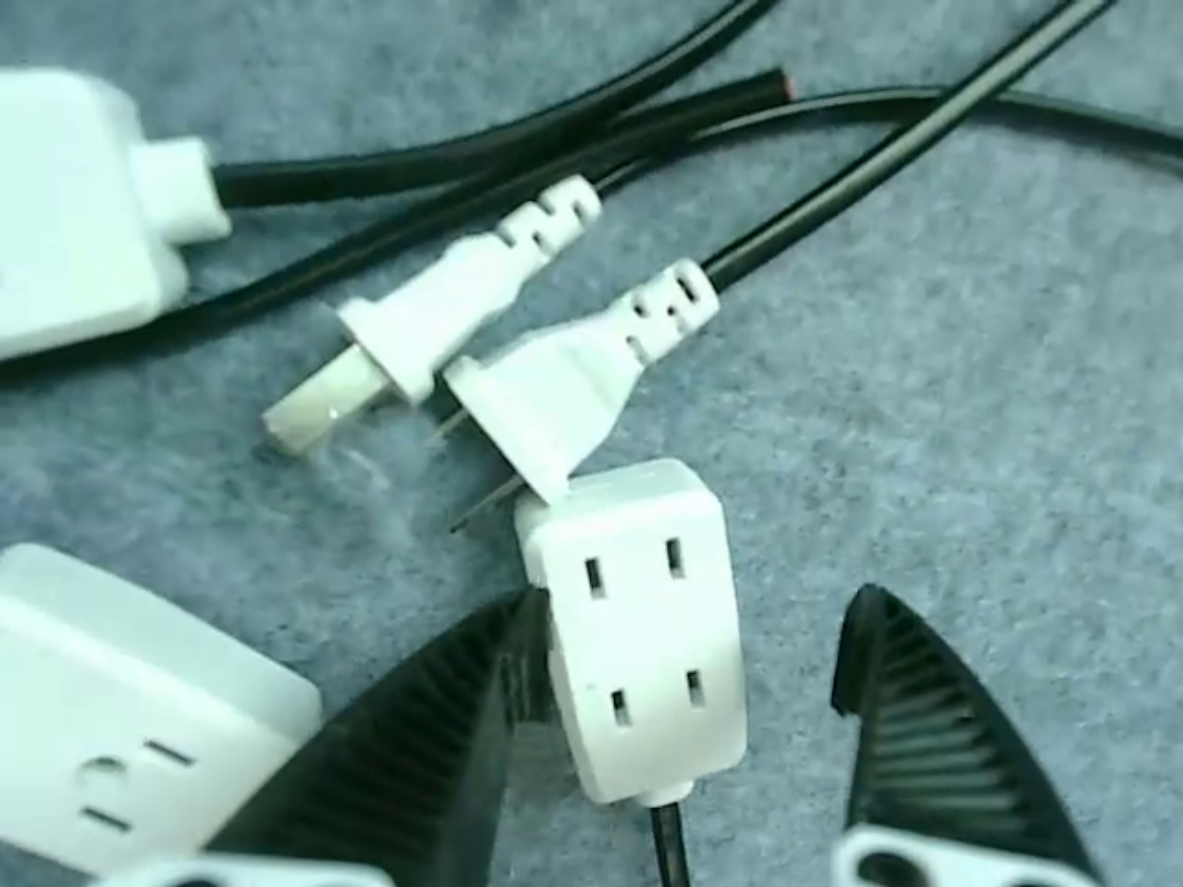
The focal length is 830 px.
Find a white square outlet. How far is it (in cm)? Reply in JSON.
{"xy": [130, 712], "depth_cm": 9.8}
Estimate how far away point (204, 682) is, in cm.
10.5
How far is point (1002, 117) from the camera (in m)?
0.14
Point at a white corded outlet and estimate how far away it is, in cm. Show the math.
Position in the image: (67, 193)
Edges: (115, 87), (115, 331)
Apparent size = 331 - 87 = 244 px
Real size ~ 2.6 cm
Depth = focal length * real size / apparent size = 830 * 2.6 / 244 = 8.8 cm
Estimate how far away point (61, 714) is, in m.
0.10
